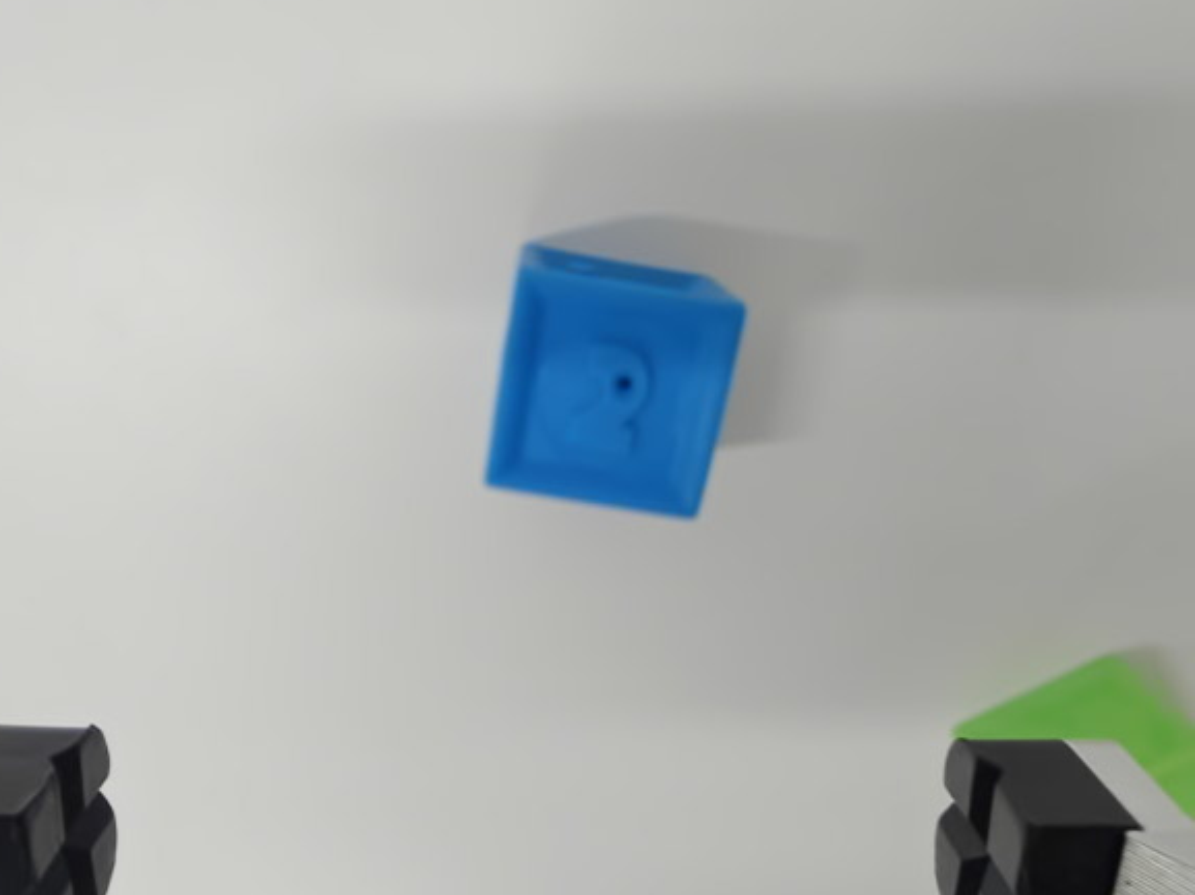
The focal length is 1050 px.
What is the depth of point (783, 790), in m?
0.34
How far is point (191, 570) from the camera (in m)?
0.32
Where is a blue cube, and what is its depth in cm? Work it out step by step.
Location: (622, 351)
Edge pixels: (504, 363), (726, 403)
Apparent size = √((726 - 504)² + (403 - 363)²) = 226 px
Real size ≈ 5.4 cm
Distance = focal length × real size / apparent size = 1050 × 5.4 / 226 = 25.1 cm
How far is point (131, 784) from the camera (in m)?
0.34
